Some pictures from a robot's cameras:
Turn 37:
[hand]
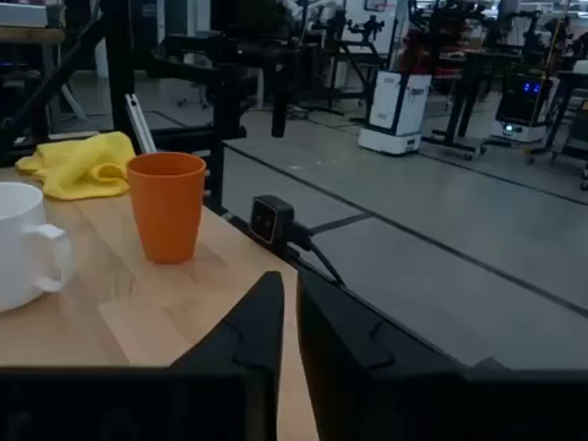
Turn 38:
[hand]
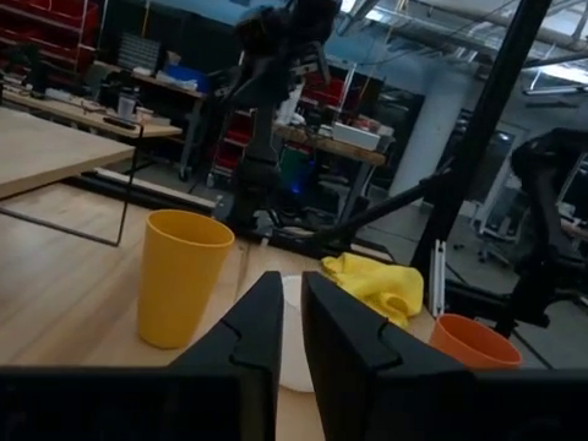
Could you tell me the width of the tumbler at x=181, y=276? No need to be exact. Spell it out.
Seventy-one millimetres
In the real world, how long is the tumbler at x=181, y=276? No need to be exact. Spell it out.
One hundred thirty-seven millimetres
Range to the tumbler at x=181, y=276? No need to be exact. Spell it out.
Three hundred sixty-one millimetres
